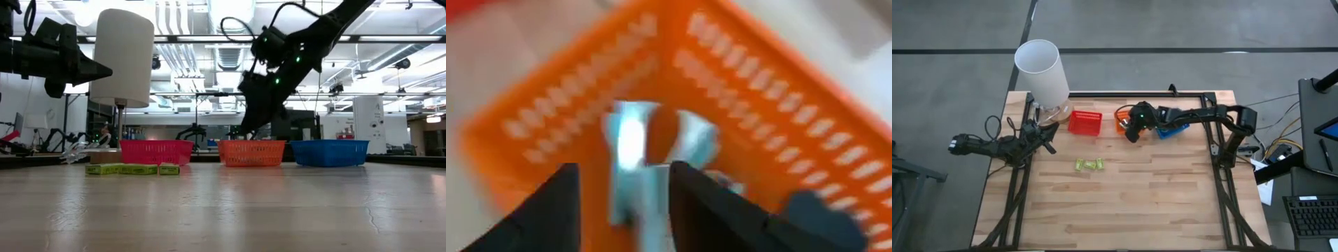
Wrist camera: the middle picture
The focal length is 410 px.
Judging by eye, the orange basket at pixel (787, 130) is 18.2 cm from the camera.
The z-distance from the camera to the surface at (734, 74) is 18.4 cm.
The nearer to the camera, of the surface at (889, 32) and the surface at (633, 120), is the surface at (633, 120).
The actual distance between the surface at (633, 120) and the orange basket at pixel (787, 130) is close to 6.4 cm.
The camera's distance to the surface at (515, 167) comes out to 16.3 cm.
